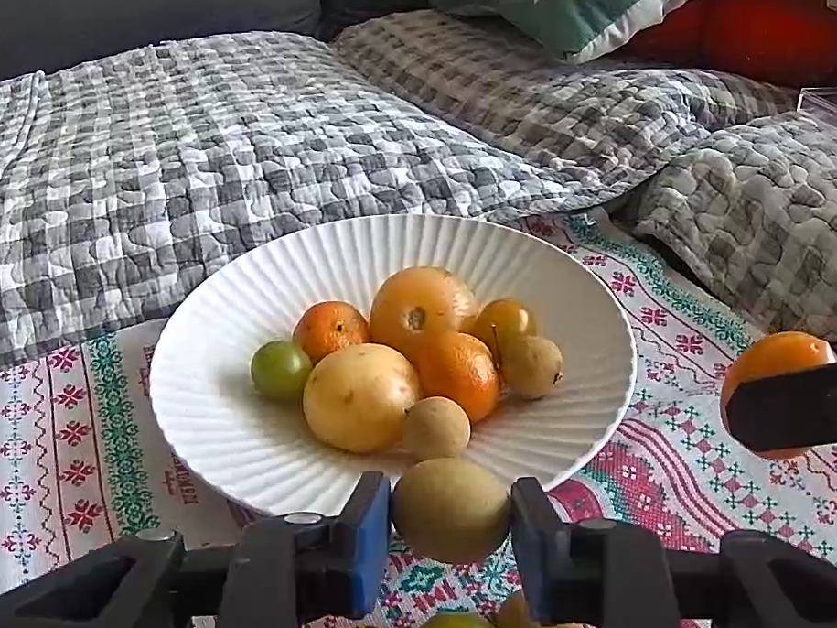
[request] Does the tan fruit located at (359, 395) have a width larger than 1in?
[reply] Yes
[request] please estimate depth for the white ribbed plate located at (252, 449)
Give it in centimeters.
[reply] Roughly 26.1cm from the viewpoint.
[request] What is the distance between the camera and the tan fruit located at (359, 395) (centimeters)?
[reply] 26.8cm from the camera.
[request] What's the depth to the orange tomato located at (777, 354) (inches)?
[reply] Approximately 6.3in.
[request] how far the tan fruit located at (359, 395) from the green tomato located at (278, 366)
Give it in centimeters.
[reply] Close to 4.4cm.
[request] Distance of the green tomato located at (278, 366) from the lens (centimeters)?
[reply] The depth is 28.8cm.
